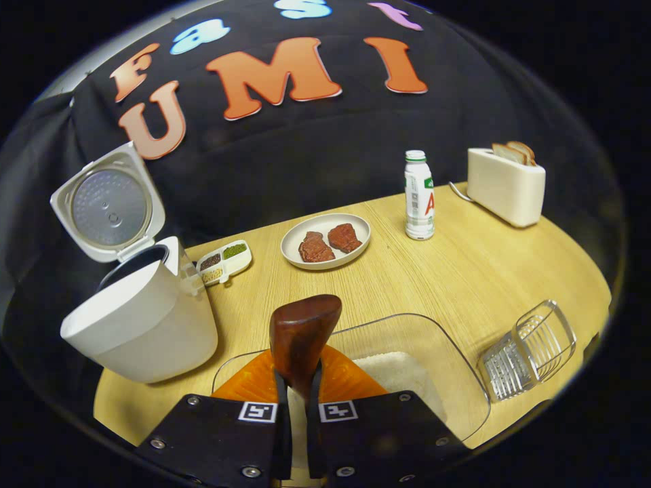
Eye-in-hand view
1. Please report the distance between the lens and point column 211, row 129. Use cm. Roughly is fine.
Approx. 52 cm.
2. Distance, point column 168, row 288 to the small divided dish @ column 224, row 261? Use cm. Roughly is fine.
Approx. 32 cm.
3. More than 30 cm between the camera and the small divided dish @ column 224, row 261? (Y/N)
Y.
4. Pick the nearer of point column 460, row 360 and the wooden spoon @ column 302, row 335.
The wooden spoon @ column 302, row 335.
5. Can you estimate how far point column 232, row 312 is from the wooden spoon @ column 302, row 335? Use cm. Roughly is fine.
Approx. 35 cm.
6. Tell me the distance from the camera to point column 168, row 288. Use cm. Roughly is fine.
Approx. 21 cm.
7. Depth comparison between point column 323, row 272 and point column 264, row 362: which is farther?
Point column 323, row 272.
